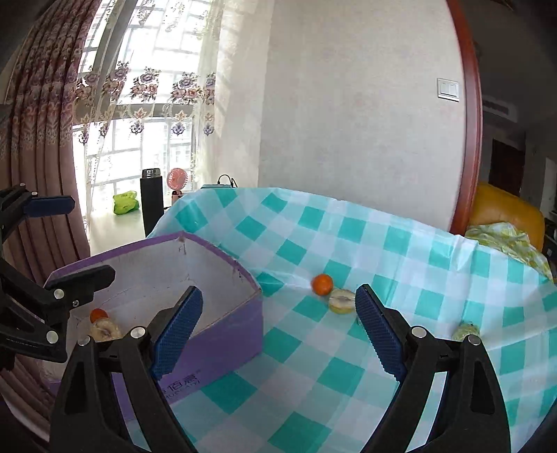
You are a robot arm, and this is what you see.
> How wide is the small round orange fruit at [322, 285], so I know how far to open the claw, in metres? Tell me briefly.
The small round orange fruit at [322, 285]: about 0.045 metres.
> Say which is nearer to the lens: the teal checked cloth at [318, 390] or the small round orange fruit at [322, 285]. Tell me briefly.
It looks like the teal checked cloth is nearer.
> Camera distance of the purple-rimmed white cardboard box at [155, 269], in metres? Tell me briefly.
Roughly 0.380 metres from the viewpoint.
